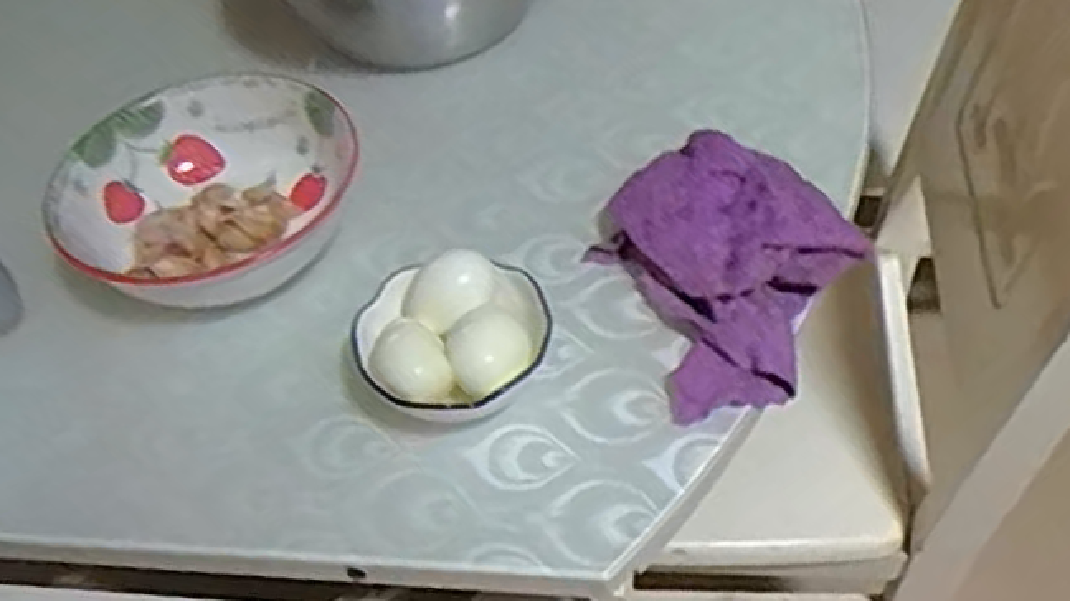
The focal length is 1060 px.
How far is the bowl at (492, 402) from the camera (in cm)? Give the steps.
Edges: (349, 338), (550, 338)
True size ≈ 10.6 cm
Apparent size = 550 − 349 = 201 px
Distance from the camera = focal length × true size ÷ apparent size = 1060 × 10.6 ÷ 201 = 55.9 cm
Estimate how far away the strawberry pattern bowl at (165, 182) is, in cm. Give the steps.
Edges: (45, 190), (347, 190)
True size ≈ 18.3 cm
Apparent size = 347 − 45 = 302 px
Distance from the camera = focal length × true size ÷ apparent size = 1060 × 18.3 ÷ 302 = 64.2 cm
